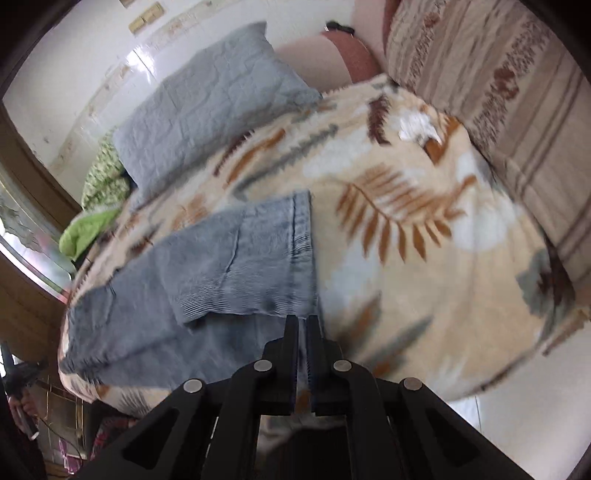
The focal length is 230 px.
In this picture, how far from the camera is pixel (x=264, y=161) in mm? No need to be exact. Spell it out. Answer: Three hundred eighty-one millimetres
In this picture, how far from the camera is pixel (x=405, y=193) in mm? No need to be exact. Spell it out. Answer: Two hundred twenty-five millimetres
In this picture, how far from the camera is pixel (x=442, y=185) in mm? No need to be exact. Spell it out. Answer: Two hundred four millimetres
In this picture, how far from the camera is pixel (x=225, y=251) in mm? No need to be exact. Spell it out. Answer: Two hundred thirty-six millimetres
